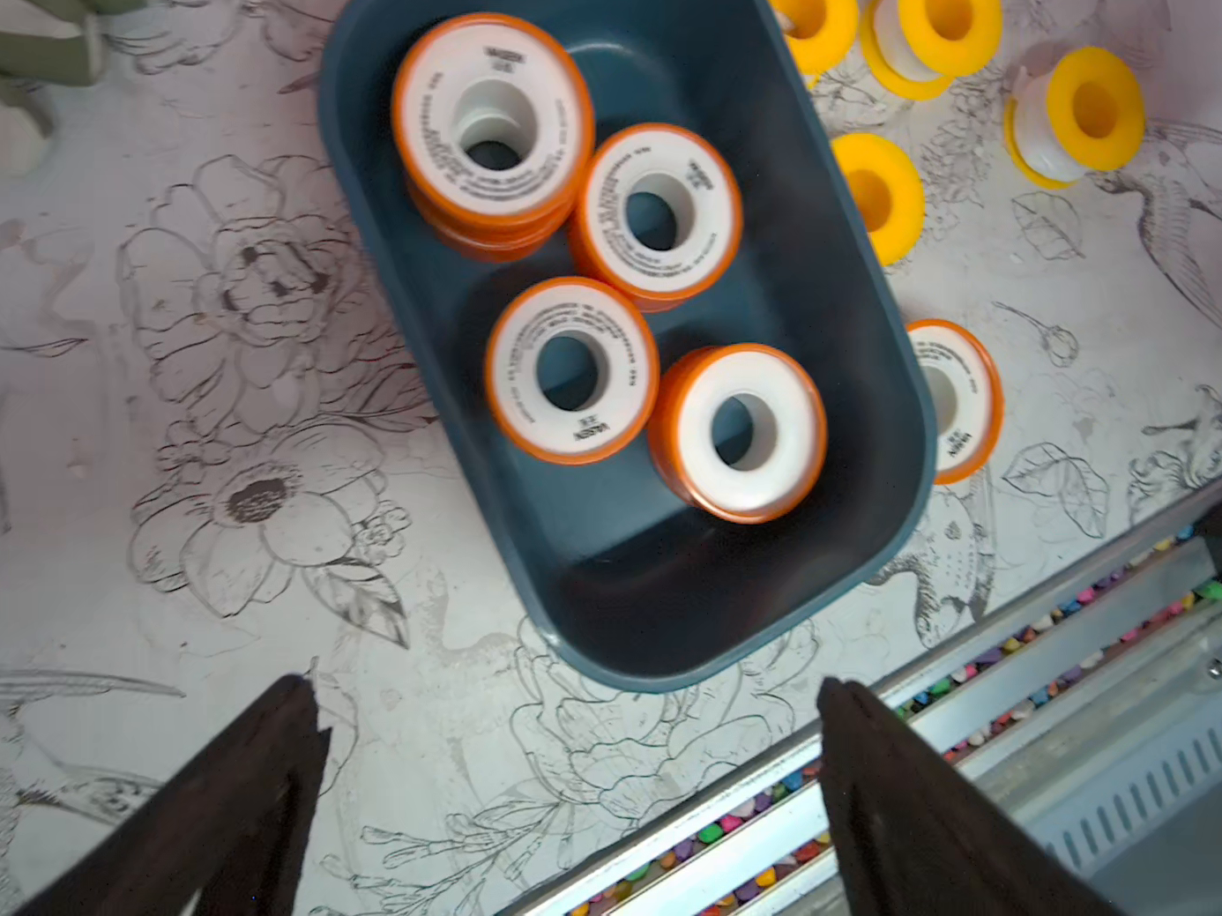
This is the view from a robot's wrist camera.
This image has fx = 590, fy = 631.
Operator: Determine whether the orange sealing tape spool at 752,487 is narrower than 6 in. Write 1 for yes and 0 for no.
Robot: 1
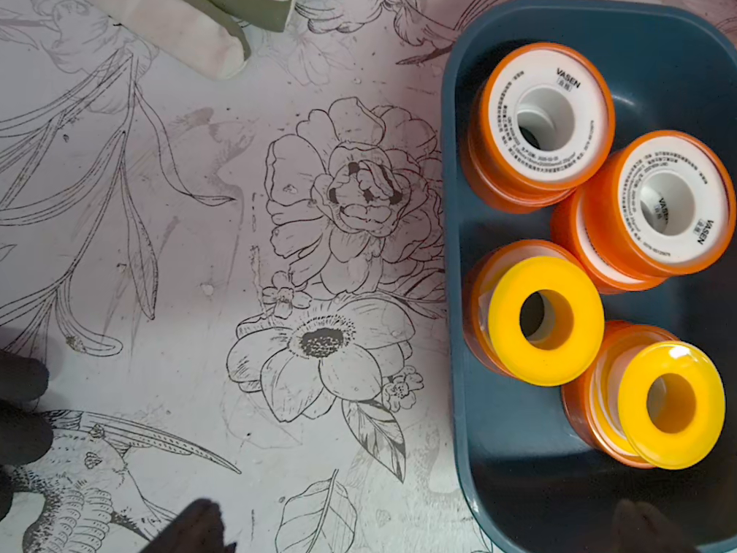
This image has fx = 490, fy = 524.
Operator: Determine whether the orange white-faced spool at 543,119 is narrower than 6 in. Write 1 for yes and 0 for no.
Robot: 1
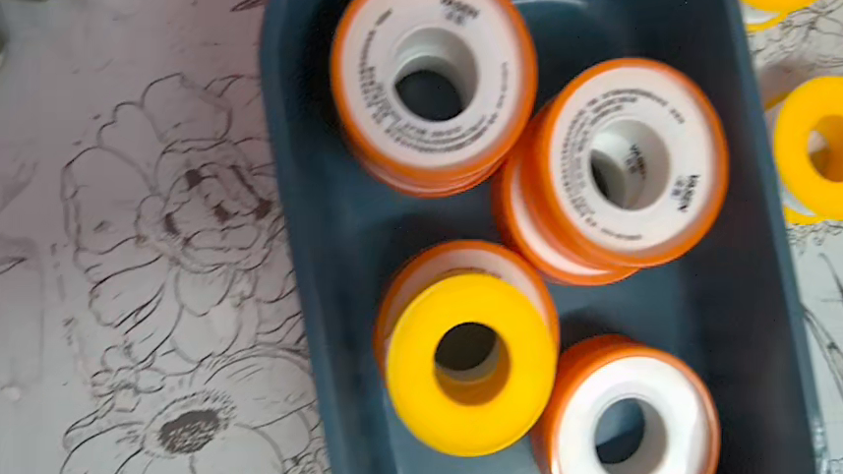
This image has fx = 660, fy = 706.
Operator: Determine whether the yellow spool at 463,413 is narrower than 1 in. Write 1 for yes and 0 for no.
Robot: 0
